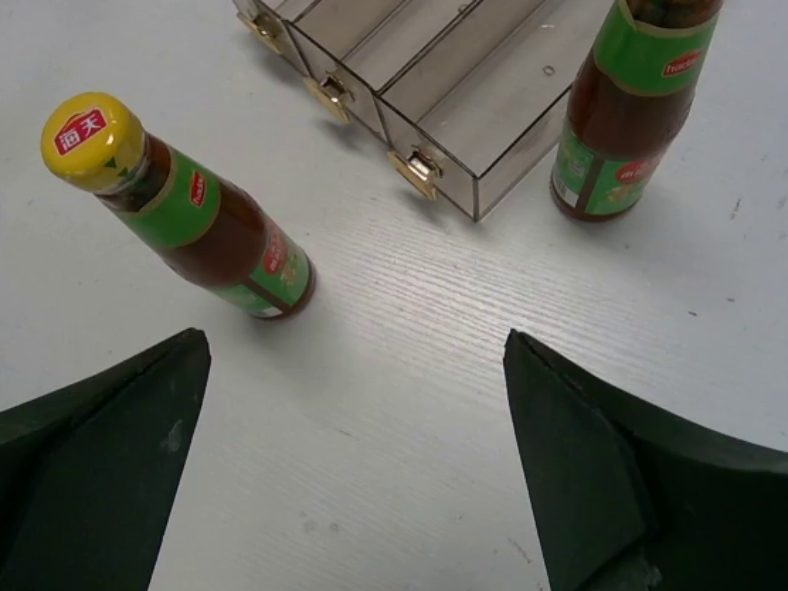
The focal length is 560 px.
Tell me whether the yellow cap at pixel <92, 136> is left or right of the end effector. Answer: Left
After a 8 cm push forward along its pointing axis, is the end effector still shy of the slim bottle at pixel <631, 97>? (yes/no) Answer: Yes
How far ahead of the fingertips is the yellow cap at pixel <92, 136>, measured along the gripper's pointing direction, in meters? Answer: 0.07 m
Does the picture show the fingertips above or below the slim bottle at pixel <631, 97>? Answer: Below
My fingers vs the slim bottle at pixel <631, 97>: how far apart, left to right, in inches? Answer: 4 in right
